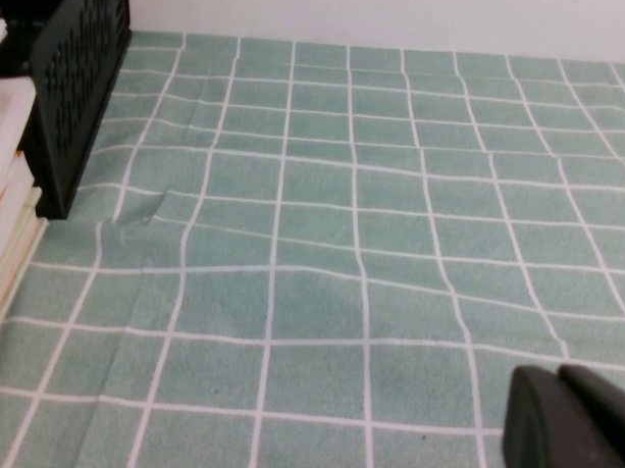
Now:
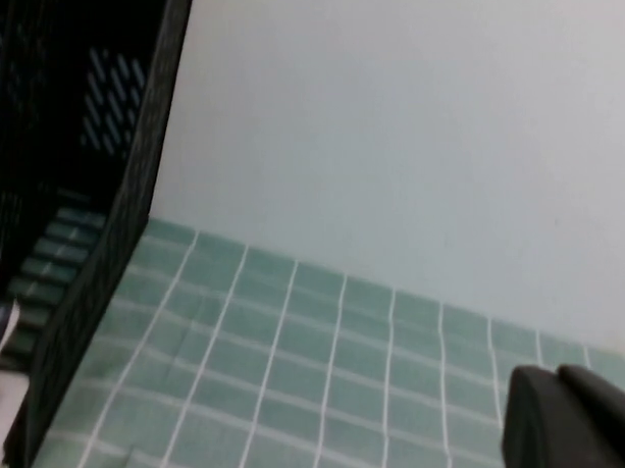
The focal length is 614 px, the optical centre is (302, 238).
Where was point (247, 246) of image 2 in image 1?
[239, 37]
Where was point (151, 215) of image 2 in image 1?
[133, 28]
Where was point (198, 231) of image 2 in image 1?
[185, 34]
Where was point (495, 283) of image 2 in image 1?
[503, 16]
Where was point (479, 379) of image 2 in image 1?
[507, 102]
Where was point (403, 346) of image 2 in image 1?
[420, 89]
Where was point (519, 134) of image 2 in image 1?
out of view
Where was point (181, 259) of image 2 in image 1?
[175, 56]
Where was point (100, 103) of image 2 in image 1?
out of view
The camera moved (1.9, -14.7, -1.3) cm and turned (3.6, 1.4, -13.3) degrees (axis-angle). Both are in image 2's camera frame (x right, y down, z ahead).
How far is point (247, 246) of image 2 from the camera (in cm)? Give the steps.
Same point in image 1: (239, 37)
Lens distortion: small
Corrected for the turn = (239, 37) rotated by (-3.6, -1.4, 13.3) degrees = (268, 68)
Disparity in y = 68 − 246 = -178 px
Pixels from centre = 68 − 238 = -170 px
Depth = (focal length × move down − pixels from centre × move ahead) ÷ disparity = (614 × (-14.7) − (-170) × (-1.3)) ÷ (-178) = (-9025.8 − 221) ÷ (-178) = -9246.8 ÷ (-178) = 51.9 cm
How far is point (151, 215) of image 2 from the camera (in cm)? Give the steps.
Same point in image 1: (133, 28)
Lens distortion: small
Corrected for the turn = (133, 28) rotated by (-3.6, -1.4, 13.3) degrees = (168, 35)
Disparity in y = 35 − 215 = -180 px
Pixels from centre = 35 − 238 = -203 px
Depth = (focal length × move down − pixels from centre × move ahead) ÷ disparity = (614 × (-14.7) − (-203) × (-1.3)) ÷ (-180) = (-9025.8 − 263.9) ÷ (-180) = -9289.7 ÷ (-180) = 51.6 cm
